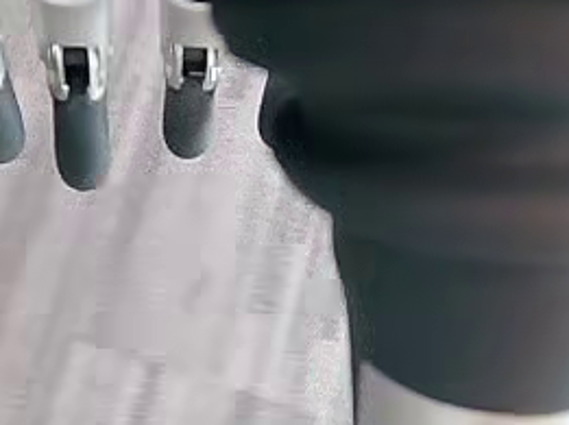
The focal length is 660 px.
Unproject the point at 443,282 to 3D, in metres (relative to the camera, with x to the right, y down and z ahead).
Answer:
(0.017, 0.008, 0.075)

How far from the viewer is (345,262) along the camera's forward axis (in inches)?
3.18

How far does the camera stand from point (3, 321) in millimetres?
540

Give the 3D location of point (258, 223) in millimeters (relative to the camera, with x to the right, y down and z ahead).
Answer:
(-30, 11, 715)

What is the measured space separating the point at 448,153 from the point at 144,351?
0.584 m

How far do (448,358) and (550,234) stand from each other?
0.022 meters

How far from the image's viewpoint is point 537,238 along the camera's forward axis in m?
0.068

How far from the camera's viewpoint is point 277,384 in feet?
2.291

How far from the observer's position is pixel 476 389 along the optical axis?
0.085 metres

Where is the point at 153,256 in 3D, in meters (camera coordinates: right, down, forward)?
(-0.129, 0.041, 0.636)

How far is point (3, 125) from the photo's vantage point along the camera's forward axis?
0.172 m

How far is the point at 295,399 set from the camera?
2.323ft

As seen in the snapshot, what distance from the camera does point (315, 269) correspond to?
750 mm

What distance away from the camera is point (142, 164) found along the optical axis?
644 millimetres

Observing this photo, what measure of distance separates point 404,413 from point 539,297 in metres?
0.065
